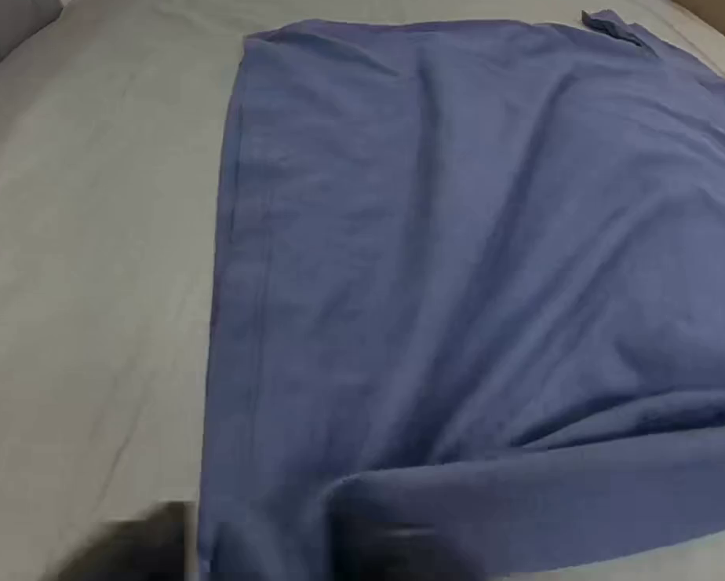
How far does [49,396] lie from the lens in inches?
5.94

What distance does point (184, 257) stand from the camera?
0.667ft

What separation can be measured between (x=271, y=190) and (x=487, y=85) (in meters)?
0.19

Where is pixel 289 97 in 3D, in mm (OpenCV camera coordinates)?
(-44, -132, 285)

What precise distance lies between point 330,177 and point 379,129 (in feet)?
0.18

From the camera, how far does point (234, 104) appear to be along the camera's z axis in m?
0.28

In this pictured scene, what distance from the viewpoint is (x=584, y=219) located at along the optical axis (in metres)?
0.22

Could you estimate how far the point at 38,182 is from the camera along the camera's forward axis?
0.25 m

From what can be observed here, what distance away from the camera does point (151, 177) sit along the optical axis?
245 mm

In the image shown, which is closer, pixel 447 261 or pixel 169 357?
pixel 169 357

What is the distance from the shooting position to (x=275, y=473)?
0.16m

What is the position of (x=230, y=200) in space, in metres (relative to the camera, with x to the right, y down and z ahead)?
(-0.068, -0.048, 0.225)

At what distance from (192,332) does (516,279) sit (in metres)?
0.14

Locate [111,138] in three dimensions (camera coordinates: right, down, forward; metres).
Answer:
(-0.176, -0.115, 0.277)

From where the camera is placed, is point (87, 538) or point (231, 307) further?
point (231, 307)

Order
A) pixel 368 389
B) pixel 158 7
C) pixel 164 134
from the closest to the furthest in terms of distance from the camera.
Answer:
pixel 368 389 < pixel 164 134 < pixel 158 7

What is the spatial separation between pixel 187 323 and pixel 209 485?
71 mm

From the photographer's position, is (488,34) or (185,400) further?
(488,34)

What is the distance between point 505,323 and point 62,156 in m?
0.31

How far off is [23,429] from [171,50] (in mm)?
398

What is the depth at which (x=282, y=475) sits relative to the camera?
0.16 metres

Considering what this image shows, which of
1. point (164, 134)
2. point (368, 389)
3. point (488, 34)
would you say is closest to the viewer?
point (368, 389)

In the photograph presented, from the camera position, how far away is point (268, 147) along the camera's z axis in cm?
25.0
